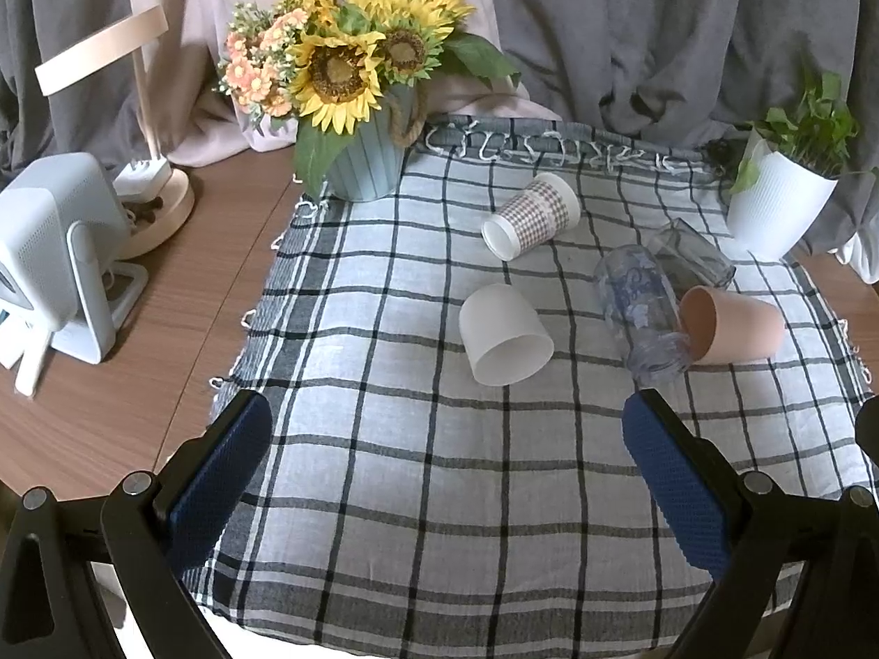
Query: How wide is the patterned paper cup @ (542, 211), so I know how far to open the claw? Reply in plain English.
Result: The width of the patterned paper cup @ (542, 211) is 5.7 cm.
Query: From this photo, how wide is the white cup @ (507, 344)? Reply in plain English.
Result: Measured across, the white cup @ (507, 344) comes to 6.3 cm.
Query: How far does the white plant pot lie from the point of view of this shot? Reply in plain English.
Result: The white plant pot is at a depth of 42.4 cm.
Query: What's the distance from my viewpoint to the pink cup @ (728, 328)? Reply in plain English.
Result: From the look of it, the pink cup @ (728, 328) is 31.9 cm from the camera.
